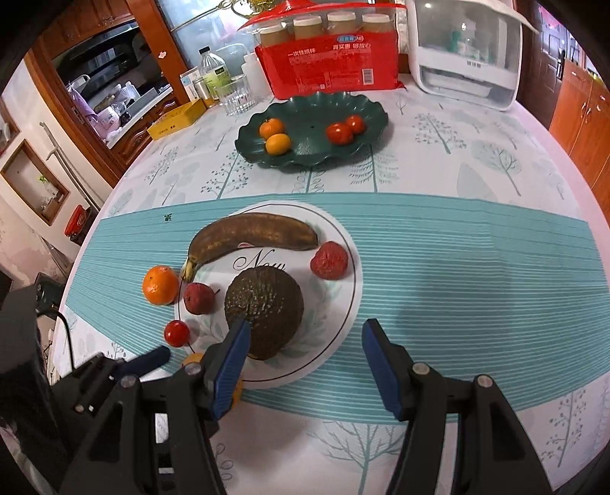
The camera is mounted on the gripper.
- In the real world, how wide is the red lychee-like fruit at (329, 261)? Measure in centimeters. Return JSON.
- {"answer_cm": 3.0}
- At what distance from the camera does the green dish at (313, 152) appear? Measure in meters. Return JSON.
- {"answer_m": 0.297}
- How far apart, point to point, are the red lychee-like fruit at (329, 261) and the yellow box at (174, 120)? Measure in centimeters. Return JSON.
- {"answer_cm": 64.0}
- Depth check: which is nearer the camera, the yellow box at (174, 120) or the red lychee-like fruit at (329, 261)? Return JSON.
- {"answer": "red lychee-like fruit"}
